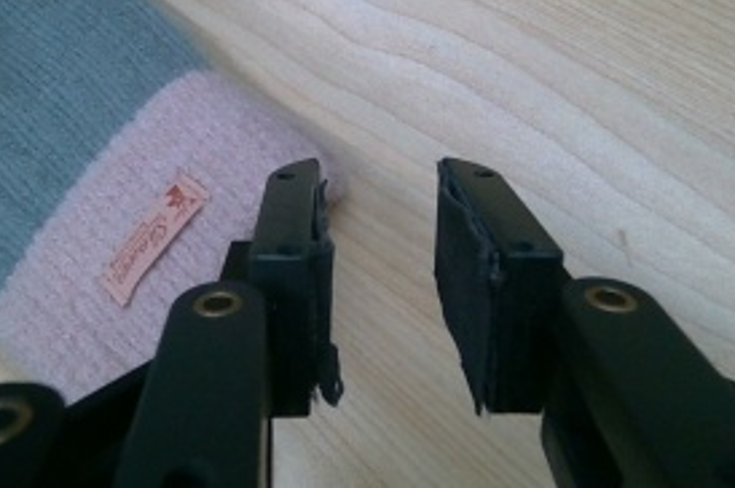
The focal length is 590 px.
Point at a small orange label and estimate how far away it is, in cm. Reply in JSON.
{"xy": [154, 237], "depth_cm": 13.3}
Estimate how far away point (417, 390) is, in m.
0.150
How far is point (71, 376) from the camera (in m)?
0.115
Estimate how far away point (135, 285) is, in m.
0.131
